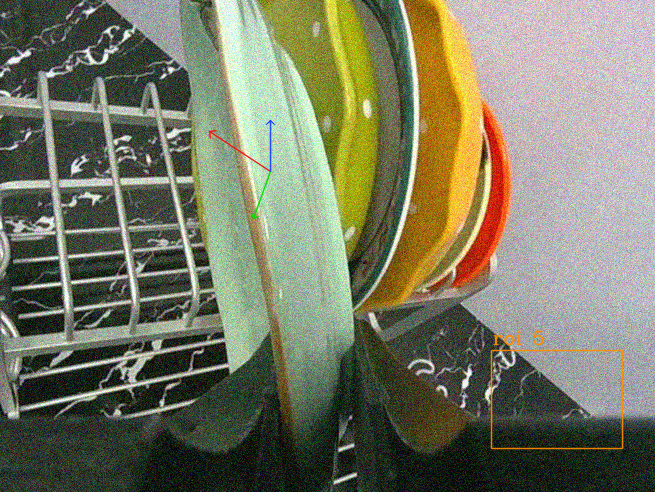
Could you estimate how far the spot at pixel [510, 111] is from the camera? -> About 18.1 inches.
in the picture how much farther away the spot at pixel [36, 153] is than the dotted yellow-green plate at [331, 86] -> About 11.9 inches.
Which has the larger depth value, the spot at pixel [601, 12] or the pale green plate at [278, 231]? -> The spot at pixel [601, 12].
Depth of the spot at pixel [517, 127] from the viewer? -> About 18.3 inches.
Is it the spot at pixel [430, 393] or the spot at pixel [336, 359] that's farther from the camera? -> The spot at pixel [336, 359].
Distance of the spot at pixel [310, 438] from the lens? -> About 4.0 inches.
